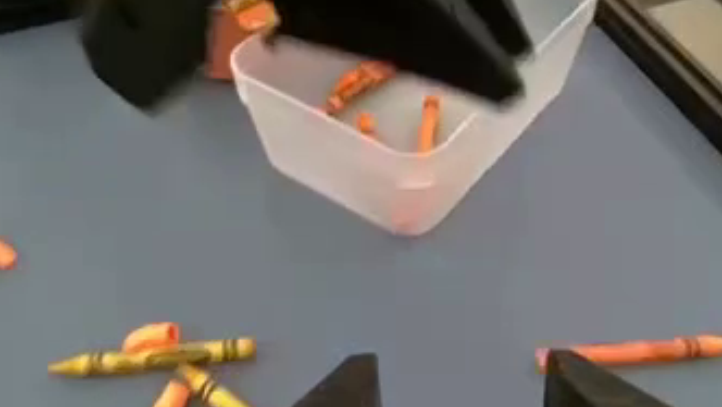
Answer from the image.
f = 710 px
Q1. Which way, rightward or leftward in the camera's view, must the yellow crayon at (209, 390) be slid to knock into the orange crayon at (688, 347)?
A1. rightward

Q2. If a person has spotted the yellow crayon at (209, 390), is looking leftward in the picture the right advice for finding the orange crayon at (688, 347)?
A2. no

